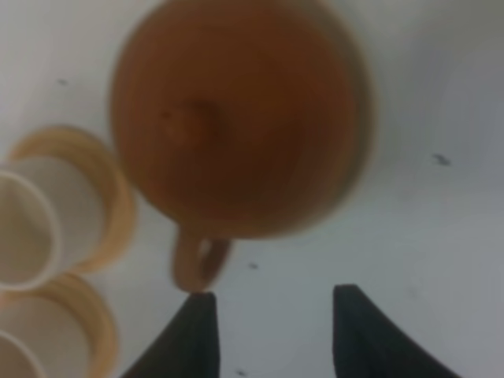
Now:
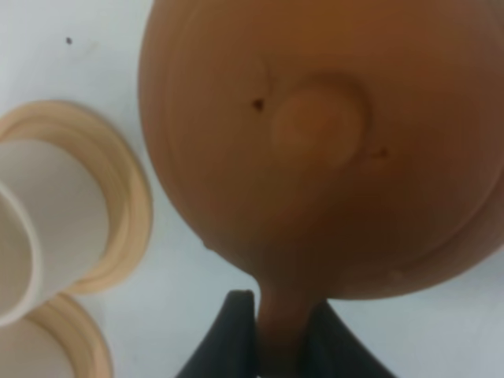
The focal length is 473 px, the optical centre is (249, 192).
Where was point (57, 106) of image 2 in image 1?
[59, 131]
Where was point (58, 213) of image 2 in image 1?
[68, 204]
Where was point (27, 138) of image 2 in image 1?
[38, 156]
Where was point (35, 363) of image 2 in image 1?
[55, 327]
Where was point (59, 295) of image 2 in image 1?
[69, 276]
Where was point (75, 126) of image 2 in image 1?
[73, 144]
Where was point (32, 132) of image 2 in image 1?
[41, 151]
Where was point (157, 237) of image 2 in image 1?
[140, 221]
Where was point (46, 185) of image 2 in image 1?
[58, 185]
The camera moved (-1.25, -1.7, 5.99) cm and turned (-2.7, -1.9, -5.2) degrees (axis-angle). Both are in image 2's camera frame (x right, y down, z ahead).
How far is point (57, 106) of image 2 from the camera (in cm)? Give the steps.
Match in image 1: (59, 131)
Lens distortion: small
Without the rotation = (59, 131) rotated by (2.7, 1.9, 5.2) degrees = (83, 93)
Disparity in x = 83 - 57 = 26 px
Pixels from centre = 83 - 249 = -166 px
Depth = (focal length * move right - pixels from centre * move ahead) / disparity = (473 * (-1.25) - (-166) * 5.99) / 26 = (-591.25 - (-994.34)) / 26 = 403.09 / 26 = 15.5 cm
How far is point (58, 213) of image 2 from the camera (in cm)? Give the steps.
Match in image 1: (68, 204)
Lens distortion: small
Without the rotation = (68, 204) rotated by (2.7, 1.9, 5.2) degrees = (86, 166)
Disparity in y = 166 - 213 = -47 px
Pixels from centre = 166 - 192 = -26 px
Depth = (focal length * move down - pixels from centre * move ahead) / disparity = (473 * (-1.7) - (-26) * 5.99) / (-47) = (-804.1 - (-155.74)) / (-47) = -648.36 / (-47) = 13.8 cm
